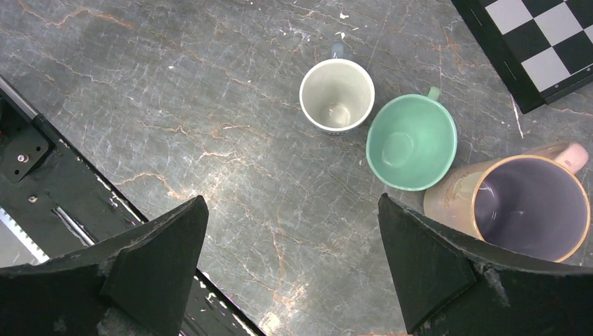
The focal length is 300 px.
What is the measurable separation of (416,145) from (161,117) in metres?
0.314

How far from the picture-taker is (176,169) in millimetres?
376

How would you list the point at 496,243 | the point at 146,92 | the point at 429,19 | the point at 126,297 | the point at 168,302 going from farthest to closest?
the point at 146,92 > the point at 429,19 > the point at 496,243 > the point at 168,302 > the point at 126,297

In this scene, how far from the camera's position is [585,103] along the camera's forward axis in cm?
34.2

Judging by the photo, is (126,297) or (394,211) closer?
(126,297)

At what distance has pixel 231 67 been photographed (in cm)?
38.0

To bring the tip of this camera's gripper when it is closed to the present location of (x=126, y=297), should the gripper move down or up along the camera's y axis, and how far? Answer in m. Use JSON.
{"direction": "down", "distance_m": 0.017}

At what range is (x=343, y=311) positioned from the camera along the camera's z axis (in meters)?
0.345

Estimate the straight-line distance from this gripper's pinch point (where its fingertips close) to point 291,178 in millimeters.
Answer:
213

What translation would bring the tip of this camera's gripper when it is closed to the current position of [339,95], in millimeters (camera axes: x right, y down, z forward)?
(51, -98, 186)

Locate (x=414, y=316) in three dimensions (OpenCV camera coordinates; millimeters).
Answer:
(42, 51, 105)

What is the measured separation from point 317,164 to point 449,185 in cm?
14.4

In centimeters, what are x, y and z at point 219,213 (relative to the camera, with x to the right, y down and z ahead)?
(-9.1, 5.3, 36.7)

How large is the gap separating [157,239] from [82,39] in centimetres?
43.6

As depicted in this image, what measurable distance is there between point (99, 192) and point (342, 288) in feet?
1.058

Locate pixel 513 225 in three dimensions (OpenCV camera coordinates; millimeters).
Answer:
(213, 55, 292)

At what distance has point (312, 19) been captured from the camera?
1.235 ft

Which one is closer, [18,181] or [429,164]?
[429,164]

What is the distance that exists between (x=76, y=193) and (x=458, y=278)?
17.38 inches

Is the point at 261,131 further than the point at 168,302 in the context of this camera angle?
Yes

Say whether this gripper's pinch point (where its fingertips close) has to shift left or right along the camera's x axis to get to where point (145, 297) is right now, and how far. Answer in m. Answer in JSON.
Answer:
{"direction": "left", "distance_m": 0.042}

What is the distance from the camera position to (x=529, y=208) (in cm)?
27.7

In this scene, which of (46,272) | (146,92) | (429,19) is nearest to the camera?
(46,272)

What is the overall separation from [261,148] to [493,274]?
0.320 m

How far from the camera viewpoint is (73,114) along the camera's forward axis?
0.394 metres

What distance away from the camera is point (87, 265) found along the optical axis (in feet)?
0.216

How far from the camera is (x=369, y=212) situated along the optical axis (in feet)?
1.155
